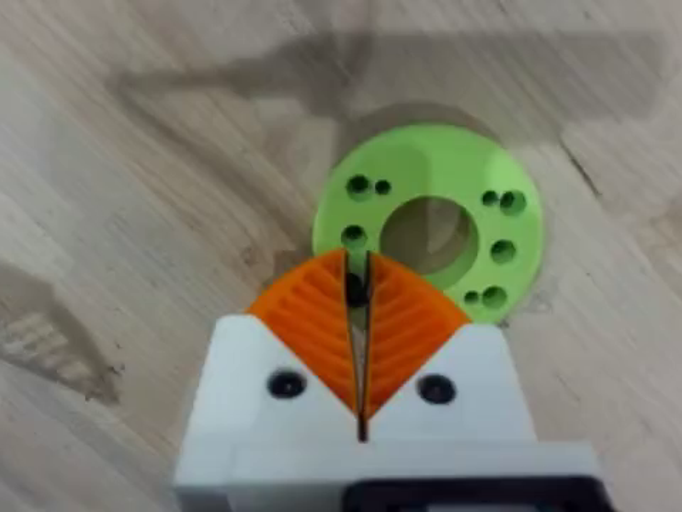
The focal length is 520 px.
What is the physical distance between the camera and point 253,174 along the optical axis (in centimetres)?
20.9

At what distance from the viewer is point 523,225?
0.645 ft

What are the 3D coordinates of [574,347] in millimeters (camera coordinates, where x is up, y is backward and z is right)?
(-41, -233, 105)

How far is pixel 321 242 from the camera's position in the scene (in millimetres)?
204

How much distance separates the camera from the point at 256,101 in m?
0.201

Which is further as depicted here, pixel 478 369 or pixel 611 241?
pixel 611 241

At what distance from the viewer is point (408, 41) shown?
19.4cm

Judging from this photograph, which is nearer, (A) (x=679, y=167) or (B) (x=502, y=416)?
(B) (x=502, y=416)

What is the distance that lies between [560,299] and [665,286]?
46 mm

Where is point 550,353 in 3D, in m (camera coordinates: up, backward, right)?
(-0.044, -0.233, 0.094)

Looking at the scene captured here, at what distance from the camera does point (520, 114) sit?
0.202 metres

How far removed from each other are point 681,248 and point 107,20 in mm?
247

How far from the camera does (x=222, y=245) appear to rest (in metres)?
0.218

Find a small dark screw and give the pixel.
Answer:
(354, 289)

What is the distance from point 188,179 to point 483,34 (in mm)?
128

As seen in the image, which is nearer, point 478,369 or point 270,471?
point 270,471

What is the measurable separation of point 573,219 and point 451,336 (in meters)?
0.092

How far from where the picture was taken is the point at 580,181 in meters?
0.210
